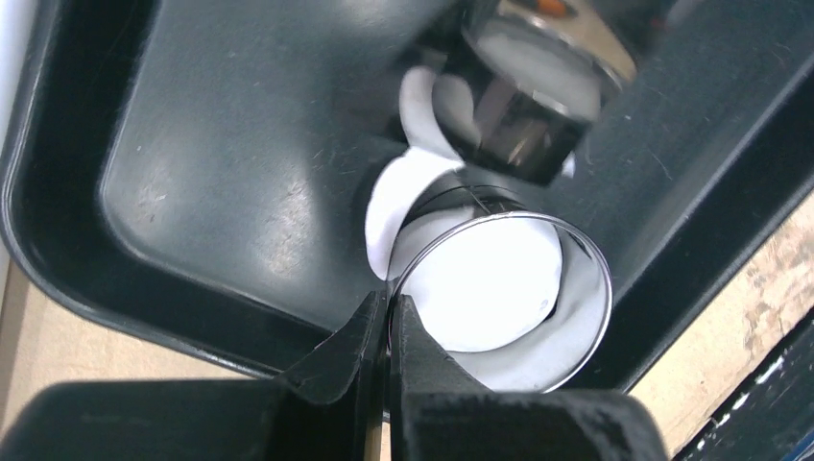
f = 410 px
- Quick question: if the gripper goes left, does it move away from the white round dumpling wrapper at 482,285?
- Yes
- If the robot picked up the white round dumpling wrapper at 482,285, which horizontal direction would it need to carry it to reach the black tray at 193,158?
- Left
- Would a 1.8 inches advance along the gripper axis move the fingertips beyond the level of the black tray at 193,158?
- Yes
